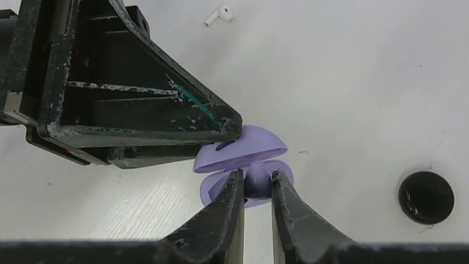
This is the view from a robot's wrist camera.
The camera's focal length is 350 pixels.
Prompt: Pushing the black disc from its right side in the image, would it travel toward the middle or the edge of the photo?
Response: The middle.

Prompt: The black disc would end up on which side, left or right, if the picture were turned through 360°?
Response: Right.

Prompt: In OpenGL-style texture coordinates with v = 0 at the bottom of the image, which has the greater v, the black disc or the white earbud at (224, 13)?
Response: The white earbud.

